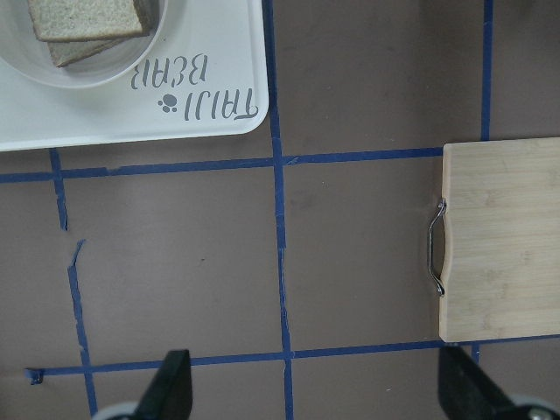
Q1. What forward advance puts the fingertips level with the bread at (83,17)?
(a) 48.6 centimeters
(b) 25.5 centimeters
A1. b

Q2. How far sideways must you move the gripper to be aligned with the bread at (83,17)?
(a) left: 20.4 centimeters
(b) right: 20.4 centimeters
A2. a

